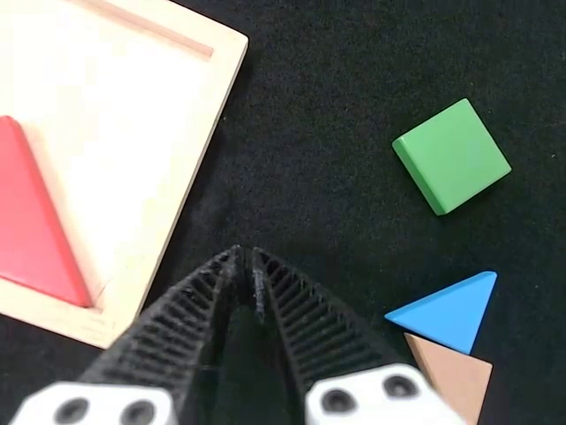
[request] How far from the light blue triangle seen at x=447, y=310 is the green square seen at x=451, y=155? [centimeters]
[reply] Going straight from the green square seen at x=451, y=155 to the light blue triangle seen at x=447, y=310 covers 6.1 cm.
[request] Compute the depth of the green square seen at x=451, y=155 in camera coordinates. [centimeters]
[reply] The z-distance from the camera to the green square seen at x=451, y=155 is 16.2 cm.
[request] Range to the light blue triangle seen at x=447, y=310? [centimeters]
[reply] Measured from the camera, the light blue triangle seen at x=447, y=310 is 15.5 cm away.
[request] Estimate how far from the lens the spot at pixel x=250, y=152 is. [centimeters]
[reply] The distance from the camera to the spot at pixel x=250, y=152 is 15.8 cm.
